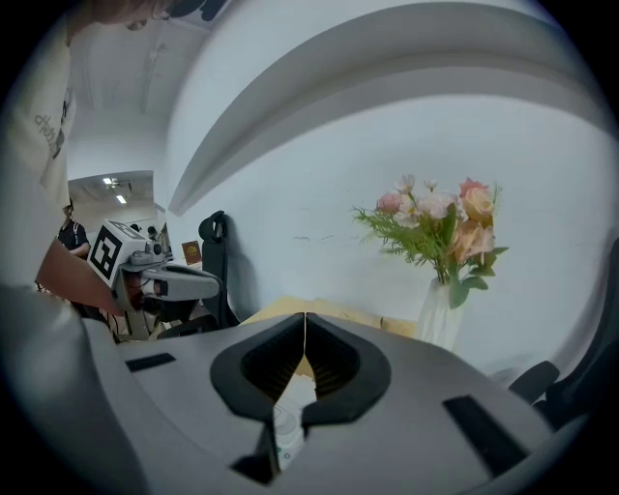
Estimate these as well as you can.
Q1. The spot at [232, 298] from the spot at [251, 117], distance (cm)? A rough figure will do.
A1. Estimated: 116 cm.

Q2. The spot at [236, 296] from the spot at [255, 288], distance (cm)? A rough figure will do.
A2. Estimated: 35 cm.

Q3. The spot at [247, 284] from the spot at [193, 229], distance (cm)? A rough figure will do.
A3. Estimated: 107 cm.

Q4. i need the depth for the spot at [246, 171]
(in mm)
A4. About 604 mm from the camera.

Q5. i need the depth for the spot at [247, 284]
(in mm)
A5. Its depth is about 827 mm.

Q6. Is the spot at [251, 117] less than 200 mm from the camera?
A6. No.

